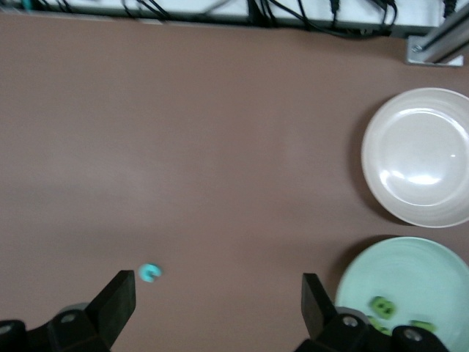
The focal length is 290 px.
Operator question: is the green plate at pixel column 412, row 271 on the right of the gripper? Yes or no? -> Yes
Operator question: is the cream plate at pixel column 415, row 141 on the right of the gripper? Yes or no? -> Yes
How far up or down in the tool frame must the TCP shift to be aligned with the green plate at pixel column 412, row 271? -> Down: 9.3 cm
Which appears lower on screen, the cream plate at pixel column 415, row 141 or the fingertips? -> The fingertips
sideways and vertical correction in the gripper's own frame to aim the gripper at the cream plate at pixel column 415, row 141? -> Right: 27.4 cm, then up: 9.6 cm
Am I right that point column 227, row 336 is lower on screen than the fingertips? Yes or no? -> Yes
